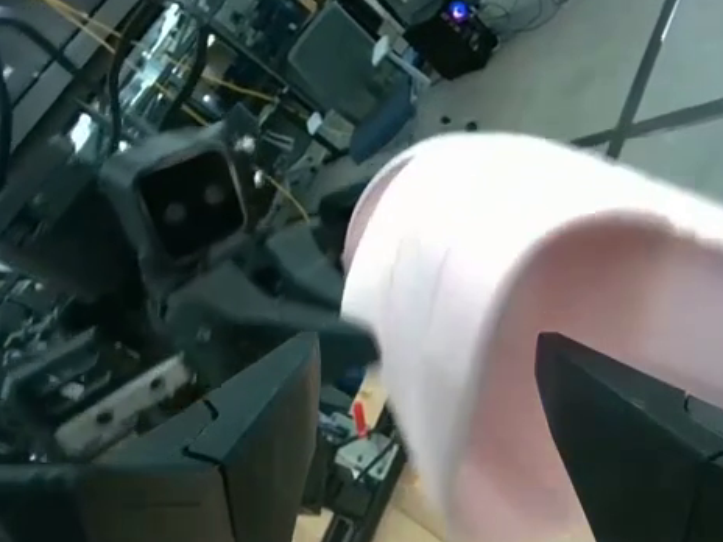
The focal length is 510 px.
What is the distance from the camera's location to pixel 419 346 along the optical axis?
0.129 m

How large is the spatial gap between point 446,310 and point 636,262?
0.043 metres

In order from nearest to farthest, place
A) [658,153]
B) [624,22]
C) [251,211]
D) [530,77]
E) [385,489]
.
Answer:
[251,211] < [385,489] < [658,153] < [624,22] < [530,77]

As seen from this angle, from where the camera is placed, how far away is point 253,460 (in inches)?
2.65

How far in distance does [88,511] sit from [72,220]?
236 mm

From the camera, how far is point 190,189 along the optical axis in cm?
21.4

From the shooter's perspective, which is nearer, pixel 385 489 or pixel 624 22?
pixel 385 489

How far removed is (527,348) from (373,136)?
9.554 feet

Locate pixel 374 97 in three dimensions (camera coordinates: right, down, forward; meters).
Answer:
(0.082, -1.054, 3.072)

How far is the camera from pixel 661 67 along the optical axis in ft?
6.477

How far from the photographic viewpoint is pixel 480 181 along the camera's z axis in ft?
0.400

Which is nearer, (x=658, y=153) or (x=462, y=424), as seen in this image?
(x=462, y=424)

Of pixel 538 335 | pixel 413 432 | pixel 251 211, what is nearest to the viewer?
pixel 538 335

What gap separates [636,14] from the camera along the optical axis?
91.12 inches

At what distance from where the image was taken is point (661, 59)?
199.8 centimetres

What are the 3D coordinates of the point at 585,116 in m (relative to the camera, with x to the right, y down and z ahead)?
(1.004, -0.697, 2.209)

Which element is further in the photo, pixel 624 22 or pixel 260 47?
pixel 260 47

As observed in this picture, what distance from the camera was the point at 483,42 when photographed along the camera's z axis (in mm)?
3350

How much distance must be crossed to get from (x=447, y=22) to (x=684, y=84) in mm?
1812

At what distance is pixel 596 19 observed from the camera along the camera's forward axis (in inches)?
101.72

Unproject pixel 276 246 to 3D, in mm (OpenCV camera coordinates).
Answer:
(-35, -10, 216)

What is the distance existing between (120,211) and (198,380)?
7.9 cm

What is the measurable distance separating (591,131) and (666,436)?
2346mm
